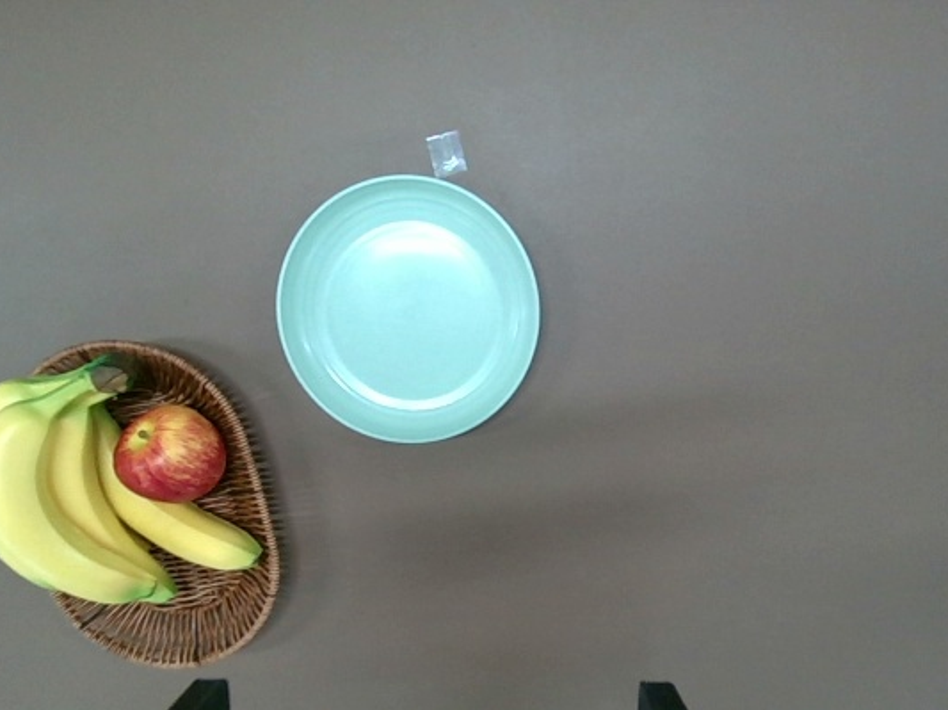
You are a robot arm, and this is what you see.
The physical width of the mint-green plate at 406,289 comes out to 19.5 centimetres.
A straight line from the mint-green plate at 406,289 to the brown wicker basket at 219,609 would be 31.3 centimetres long.
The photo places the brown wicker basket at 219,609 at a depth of 58.5 centimetres.
